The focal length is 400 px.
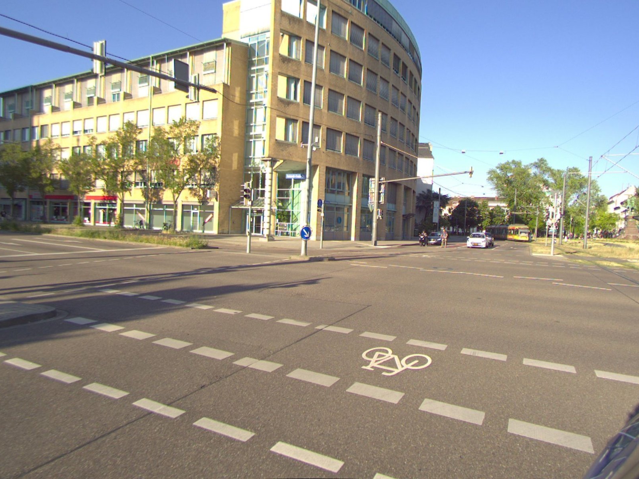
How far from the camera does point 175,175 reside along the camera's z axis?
127ft

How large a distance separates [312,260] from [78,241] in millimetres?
14711

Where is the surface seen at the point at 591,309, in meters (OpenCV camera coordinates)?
(5.40, 1.33, 7.98)

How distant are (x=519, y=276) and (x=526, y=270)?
257 cm

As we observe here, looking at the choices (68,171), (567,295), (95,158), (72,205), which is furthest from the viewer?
(72,205)

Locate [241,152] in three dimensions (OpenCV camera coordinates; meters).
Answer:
(-8.72, -9.32, 44.02)

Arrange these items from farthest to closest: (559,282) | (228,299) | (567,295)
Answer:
1. (559,282)
2. (567,295)
3. (228,299)

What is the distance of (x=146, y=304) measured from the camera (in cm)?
723

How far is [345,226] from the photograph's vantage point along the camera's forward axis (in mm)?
40449

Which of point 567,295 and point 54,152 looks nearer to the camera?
point 567,295

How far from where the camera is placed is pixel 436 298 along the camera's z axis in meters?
8.47

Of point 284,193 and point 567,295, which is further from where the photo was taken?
point 284,193

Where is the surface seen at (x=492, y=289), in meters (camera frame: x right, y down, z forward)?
(4.34, 1.20, 10.06)

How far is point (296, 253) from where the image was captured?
19.8 meters

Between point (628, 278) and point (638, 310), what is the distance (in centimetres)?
728

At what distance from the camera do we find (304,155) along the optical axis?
35262mm

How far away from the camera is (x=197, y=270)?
12.1 meters

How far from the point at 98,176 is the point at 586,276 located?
44.7 metres

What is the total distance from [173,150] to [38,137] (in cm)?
3668

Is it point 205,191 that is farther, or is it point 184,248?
point 205,191

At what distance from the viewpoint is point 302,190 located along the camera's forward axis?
40.9m

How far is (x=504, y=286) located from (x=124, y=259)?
1277 centimetres

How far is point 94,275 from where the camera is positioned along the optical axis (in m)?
10.5
